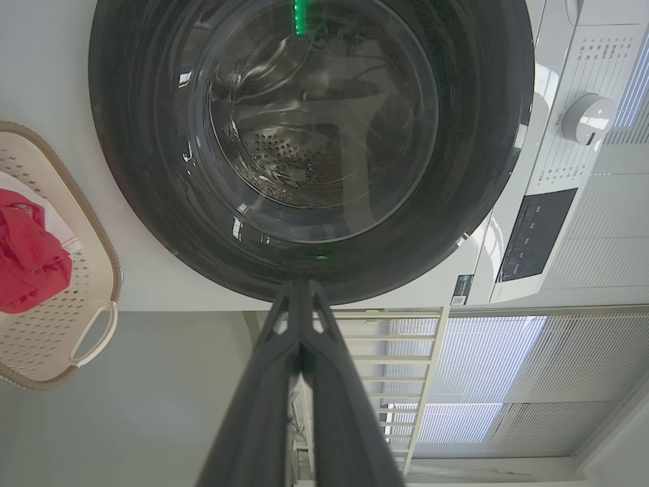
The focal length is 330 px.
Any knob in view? yes
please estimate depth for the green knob I can't find the green knob in this picture.
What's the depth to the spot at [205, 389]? 118.7 cm
